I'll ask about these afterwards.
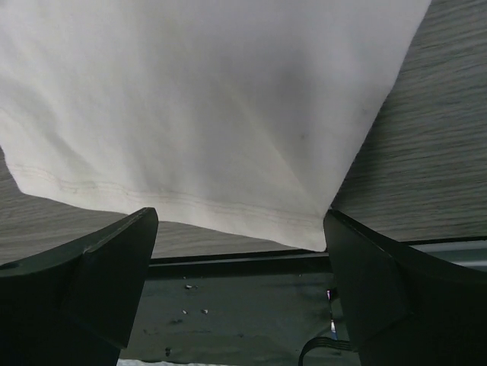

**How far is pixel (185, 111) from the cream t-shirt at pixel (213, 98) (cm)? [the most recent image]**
1.5 cm

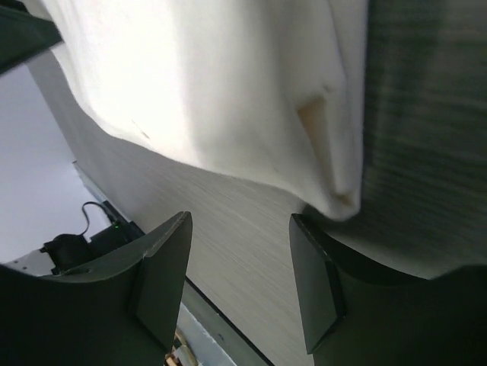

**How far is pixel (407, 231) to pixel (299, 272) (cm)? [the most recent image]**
4.5 cm

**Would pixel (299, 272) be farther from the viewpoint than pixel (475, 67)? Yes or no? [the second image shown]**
yes

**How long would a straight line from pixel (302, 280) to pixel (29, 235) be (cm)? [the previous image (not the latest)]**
19.3 cm

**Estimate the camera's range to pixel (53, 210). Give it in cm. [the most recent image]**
78.1 cm

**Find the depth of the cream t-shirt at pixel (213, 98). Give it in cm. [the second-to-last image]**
13.0 cm

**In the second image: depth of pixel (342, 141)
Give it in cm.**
9.8 cm

